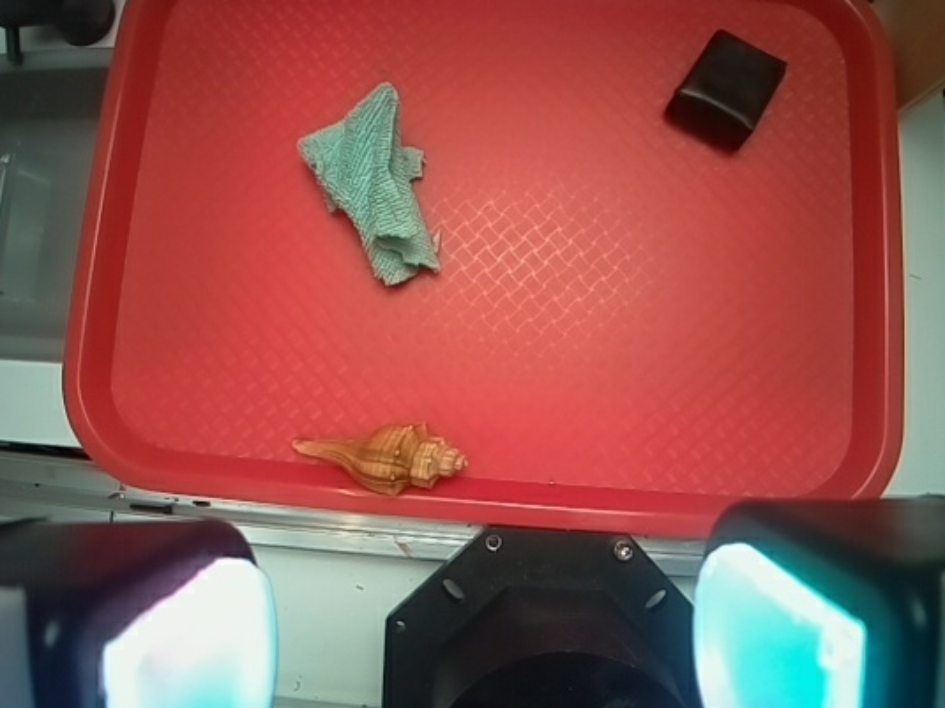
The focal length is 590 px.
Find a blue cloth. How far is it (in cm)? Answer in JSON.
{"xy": [373, 179], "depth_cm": 27.5}
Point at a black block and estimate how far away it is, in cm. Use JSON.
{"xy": [725, 89], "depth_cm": 28.4}
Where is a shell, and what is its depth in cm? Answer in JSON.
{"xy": [387, 456], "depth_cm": 27.3}
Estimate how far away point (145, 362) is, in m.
0.297
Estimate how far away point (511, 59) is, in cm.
30.4
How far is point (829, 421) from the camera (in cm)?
28.4
